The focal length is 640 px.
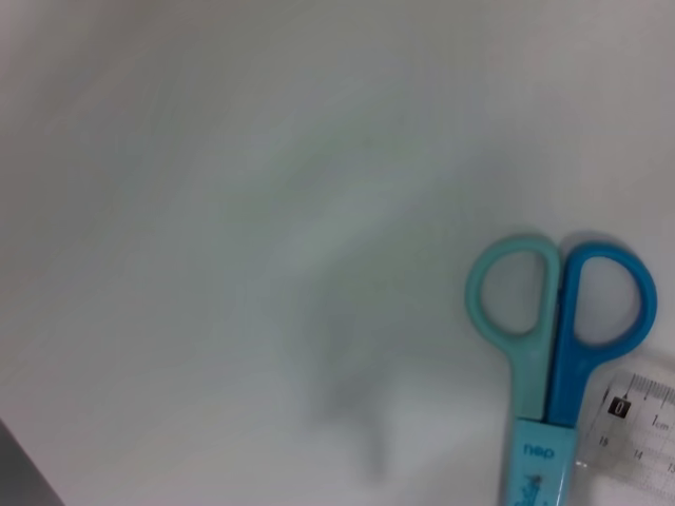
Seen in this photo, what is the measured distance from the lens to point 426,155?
0.637ft

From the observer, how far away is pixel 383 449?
208mm

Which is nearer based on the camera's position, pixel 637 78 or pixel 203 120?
pixel 637 78

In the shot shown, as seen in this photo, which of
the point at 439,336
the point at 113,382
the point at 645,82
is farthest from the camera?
the point at 113,382

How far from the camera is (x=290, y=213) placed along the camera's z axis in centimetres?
20.6

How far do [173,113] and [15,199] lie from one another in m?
0.068

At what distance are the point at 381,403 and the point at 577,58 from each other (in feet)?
0.391

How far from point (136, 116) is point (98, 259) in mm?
51

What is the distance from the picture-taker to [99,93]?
216 millimetres

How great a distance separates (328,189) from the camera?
20.2 cm

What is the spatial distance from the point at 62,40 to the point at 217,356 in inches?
4.67

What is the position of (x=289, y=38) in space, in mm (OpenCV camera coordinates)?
(-17, -67, 199)

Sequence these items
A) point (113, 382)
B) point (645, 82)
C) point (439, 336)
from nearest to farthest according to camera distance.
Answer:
point (645, 82) → point (439, 336) → point (113, 382)

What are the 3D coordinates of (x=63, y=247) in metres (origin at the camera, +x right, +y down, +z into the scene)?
(-0.098, -0.003, 0.226)

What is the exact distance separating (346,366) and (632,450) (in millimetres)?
87

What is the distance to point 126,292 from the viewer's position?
22.2 centimetres

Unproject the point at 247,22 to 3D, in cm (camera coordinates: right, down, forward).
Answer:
(-3.0, -7.3, 20.2)

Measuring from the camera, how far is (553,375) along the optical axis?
0.616 feet

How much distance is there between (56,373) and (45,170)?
0.073m

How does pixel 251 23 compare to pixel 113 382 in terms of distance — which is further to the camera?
pixel 113 382

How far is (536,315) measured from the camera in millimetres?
192

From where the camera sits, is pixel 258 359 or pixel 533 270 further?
pixel 258 359

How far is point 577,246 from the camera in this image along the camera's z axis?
18.7 cm
